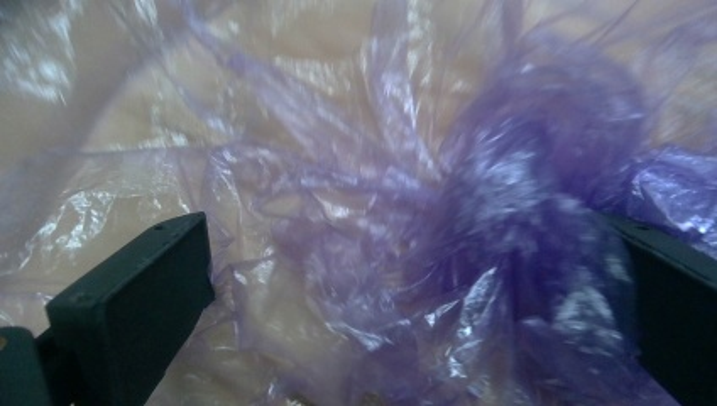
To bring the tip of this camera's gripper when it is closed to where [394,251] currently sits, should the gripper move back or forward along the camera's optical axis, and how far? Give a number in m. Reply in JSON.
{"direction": "back", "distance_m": 0.020}

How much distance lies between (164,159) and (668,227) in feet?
0.434

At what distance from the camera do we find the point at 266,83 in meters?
0.124

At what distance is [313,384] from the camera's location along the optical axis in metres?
0.084

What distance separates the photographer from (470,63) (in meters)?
0.119

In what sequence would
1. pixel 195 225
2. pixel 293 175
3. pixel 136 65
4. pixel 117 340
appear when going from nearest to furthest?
pixel 117 340 < pixel 195 225 < pixel 293 175 < pixel 136 65

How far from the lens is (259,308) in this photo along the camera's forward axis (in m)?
0.091

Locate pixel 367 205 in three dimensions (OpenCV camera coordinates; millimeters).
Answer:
(3, 1, 98)

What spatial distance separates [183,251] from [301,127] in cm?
5.2

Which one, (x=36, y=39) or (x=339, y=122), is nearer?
(x=339, y=122)

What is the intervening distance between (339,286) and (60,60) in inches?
5.11

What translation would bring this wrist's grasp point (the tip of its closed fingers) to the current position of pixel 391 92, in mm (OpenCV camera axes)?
(2, -41, 3)

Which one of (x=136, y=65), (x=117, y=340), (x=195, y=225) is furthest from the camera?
(x=136, y=65)

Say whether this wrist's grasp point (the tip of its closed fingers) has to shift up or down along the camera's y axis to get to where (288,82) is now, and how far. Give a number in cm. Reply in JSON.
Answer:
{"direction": "up", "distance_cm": 4.7}

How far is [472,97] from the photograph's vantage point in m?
0.112

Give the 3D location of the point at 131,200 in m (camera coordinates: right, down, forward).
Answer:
(-0.065, -0.001, 0.104)

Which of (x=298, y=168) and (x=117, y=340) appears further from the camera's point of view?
(x=298, y=168)

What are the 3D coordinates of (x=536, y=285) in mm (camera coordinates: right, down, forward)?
(38, 17, 77)

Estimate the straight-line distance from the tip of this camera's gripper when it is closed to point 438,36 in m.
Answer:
0.067

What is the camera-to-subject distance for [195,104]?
123mm

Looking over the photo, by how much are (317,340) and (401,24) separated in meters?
0.108

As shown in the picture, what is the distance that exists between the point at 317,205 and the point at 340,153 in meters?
0.018

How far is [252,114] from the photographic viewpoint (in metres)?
0.117

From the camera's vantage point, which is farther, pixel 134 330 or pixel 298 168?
pixel 298 168

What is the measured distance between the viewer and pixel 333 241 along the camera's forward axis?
95 mm

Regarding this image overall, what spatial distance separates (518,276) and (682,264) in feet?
0.090

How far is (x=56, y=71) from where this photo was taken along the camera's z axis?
5.02 inches
